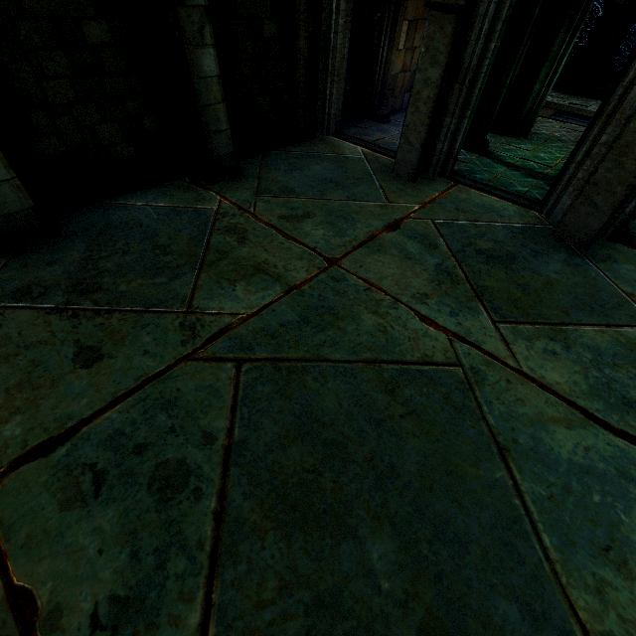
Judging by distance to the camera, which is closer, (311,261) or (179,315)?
(179,315)

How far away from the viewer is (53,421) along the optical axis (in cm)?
271

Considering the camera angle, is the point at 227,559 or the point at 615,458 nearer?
the point at 227,559

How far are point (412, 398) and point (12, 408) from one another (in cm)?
358

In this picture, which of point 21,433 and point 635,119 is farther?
point 635,119

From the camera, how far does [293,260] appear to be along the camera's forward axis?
4.46m

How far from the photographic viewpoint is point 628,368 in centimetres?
351

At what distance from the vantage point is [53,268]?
13.2ft

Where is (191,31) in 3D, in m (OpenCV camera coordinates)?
(-1.83, -4.14, 4.59)

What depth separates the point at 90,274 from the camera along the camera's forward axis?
400 centimetres

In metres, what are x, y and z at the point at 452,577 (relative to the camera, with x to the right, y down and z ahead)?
(0.91, 1.76, 2.15)

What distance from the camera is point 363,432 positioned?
2.81 meters

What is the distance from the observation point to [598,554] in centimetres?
230

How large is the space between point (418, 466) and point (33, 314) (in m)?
4.25

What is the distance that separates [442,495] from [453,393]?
0.99 m

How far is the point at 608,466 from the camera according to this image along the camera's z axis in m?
2.75

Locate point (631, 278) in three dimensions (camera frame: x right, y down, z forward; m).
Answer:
(4.62, -0.58, 4.69)

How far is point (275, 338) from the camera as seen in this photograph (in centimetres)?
348

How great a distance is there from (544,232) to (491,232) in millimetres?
975

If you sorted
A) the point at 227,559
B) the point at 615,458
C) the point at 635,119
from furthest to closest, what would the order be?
1. the point at 635,119
2. the point at 615,458
3. the point at 227,559

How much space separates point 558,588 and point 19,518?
3.75 meters

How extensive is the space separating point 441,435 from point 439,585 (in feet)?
3.51

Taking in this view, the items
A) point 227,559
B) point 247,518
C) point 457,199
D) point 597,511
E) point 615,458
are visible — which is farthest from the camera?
point 457,199
